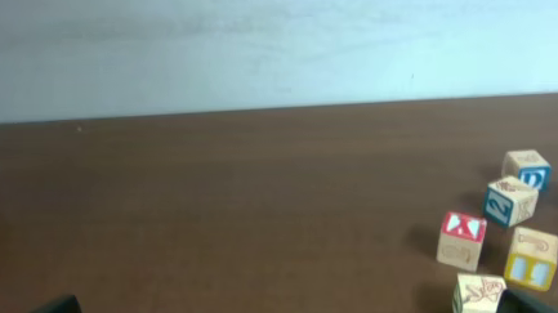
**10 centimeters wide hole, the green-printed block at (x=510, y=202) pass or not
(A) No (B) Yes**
(B)

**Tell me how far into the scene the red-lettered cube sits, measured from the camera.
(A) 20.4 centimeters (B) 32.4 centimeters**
(B)

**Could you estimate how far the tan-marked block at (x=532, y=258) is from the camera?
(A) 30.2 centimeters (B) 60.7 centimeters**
(A)

